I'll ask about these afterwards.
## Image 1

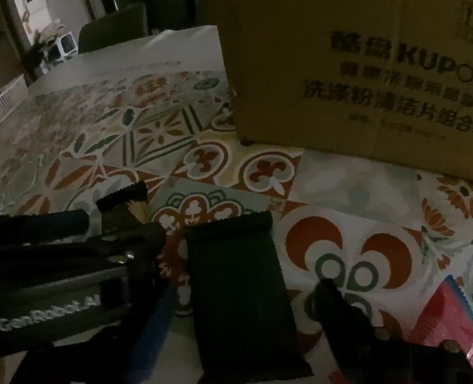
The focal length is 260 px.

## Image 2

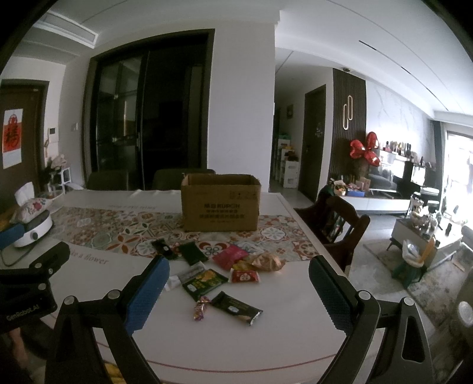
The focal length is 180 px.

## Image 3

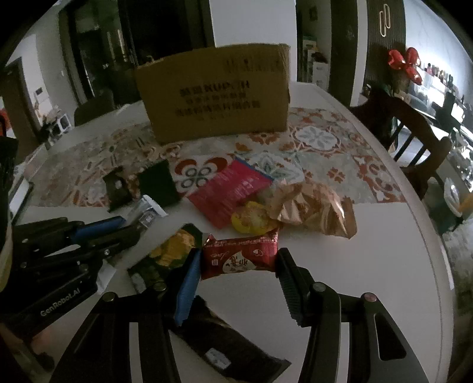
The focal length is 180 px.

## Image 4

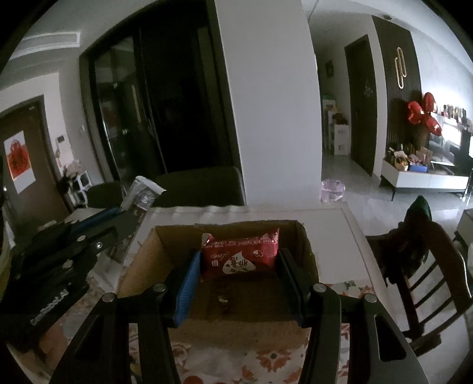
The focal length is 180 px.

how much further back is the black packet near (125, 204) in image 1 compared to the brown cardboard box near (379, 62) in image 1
about 5 centimetres
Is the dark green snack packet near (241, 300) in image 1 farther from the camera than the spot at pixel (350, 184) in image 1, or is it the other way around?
the spot at pixel (350, 184) in image 1
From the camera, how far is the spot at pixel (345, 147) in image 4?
about 281 centimetres
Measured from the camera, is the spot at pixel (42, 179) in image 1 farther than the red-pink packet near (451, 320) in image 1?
yep
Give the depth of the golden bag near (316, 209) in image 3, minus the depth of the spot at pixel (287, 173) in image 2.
-357 centimetres
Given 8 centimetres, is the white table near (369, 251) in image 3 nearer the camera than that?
nope
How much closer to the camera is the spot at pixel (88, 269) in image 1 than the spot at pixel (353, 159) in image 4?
265 centimetres
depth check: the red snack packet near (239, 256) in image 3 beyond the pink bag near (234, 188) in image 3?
nope
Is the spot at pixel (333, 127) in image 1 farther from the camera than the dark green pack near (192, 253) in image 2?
nope
